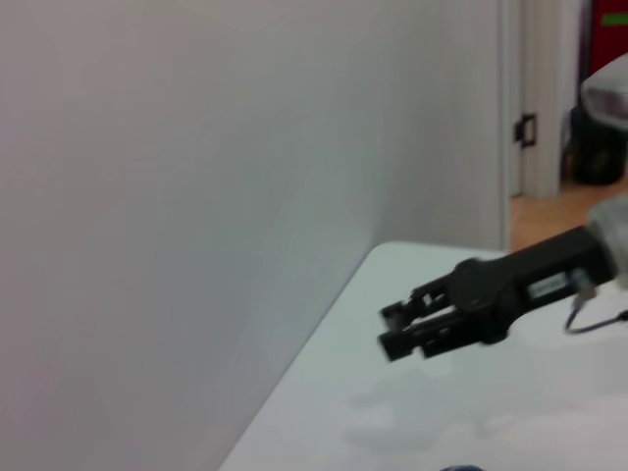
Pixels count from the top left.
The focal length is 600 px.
**Question:** How far away from the viewer does the pale wall @ 196,196 sit? (Unit: millimeters) Number only.
**Answer:** 443

**Question:** checking depth order, the point at 399,260 or the point at 322,374 nearer the camera?
**Answer:** point at 322,374

**Question:** With the point at 589,310 as zero, what's the depth of the point at 470,181? (Unit: millimeters) Number only.
**Answer:** 527

**Question:** Would you say the point at 369,56 is behind the point at 39,60, depth-wise, from the camera's view? (Y/N)
**Answer:** Y

**Question:** Depth of the point at 361,330 from the viewer? (Unit: millimeters) Number only.
**Answer:** 612

